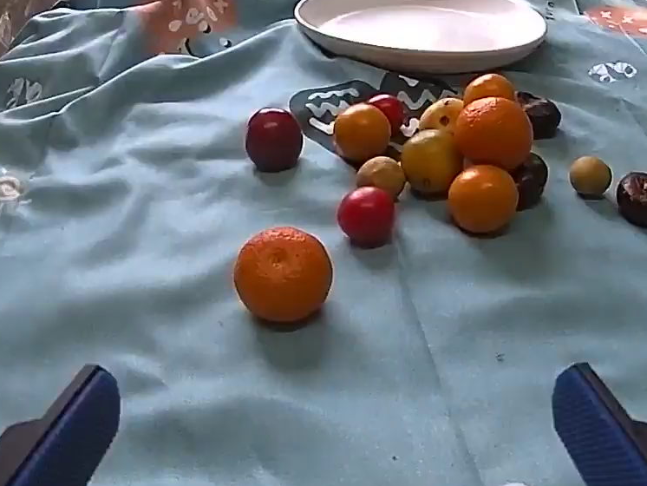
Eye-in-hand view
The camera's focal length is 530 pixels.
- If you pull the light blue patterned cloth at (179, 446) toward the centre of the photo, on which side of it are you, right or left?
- Right.
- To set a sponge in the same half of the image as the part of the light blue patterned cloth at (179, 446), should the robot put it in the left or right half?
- Left.
